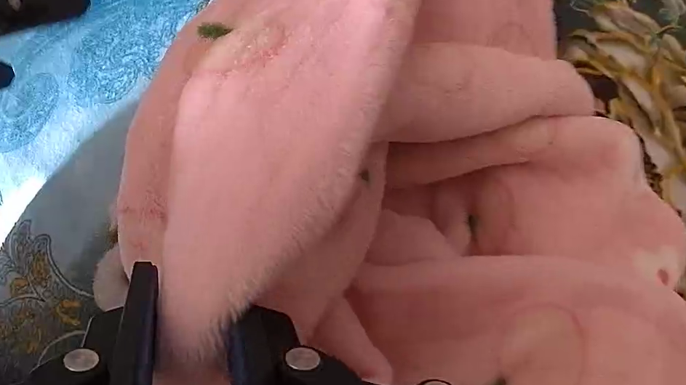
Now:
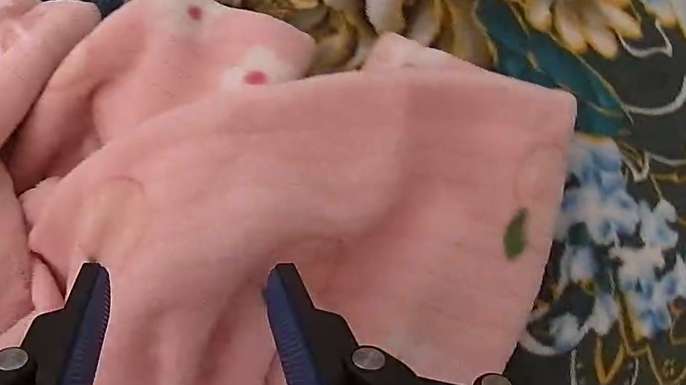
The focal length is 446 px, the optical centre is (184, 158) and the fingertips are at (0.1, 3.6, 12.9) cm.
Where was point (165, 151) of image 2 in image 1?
[616, 313]
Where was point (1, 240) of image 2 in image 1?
[348, 247]
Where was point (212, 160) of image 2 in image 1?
[645, 349]
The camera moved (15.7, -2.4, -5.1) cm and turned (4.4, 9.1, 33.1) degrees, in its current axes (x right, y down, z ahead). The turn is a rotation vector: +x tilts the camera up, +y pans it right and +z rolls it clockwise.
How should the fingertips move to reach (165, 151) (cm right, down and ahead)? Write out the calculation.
Match in image 1: (616, 313)
Lens distortion: too large to triangulate
Depth ≈ 17.0 cm
Right of the camera = (x − centre x) × depth ÷ focal length = (165 − 184) × 17.0 ÷ 446 = -0.7 cm
Down from the camera = (y − centre y) × depth ÷ focal length = (151 − 158) × 17.0 ÷ 446 = -0.3 cm
From the fingertips = (right, down, depth) − fingertips = (-0.7, -0.3, 17.0) − (0.1, 3.6, 12.9) = (-0.8, -3.9, 4.1) cm
Between the fingers? no
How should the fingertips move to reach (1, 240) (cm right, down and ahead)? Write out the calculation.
Match in image 1: (348, 247)
Lens distortion: too large to triangulate
Depth ≈ 22.1 cm
Right of the camera ≈ -9.8 cm
Down from the camera ≈ 4.4 cm
From the fingertips = (right, down, depth) − fingertips = (-9.8, 4.4, 22.1) − (0.1, 3.6, 12.9) = (-9.9, 0.8, 9.2) cm
Between the fingers? no
